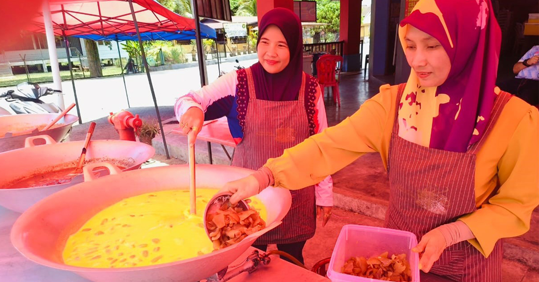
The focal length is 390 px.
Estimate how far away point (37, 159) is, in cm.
155.3
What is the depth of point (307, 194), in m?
1.75
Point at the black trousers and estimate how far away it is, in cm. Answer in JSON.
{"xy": [288, 249], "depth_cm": 178.1}
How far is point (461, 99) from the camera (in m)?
1.19
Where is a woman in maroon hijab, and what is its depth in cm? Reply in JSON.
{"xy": [270, 120], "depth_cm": 170.3}
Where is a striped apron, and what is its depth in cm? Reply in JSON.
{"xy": [270, 144], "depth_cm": 171.6}
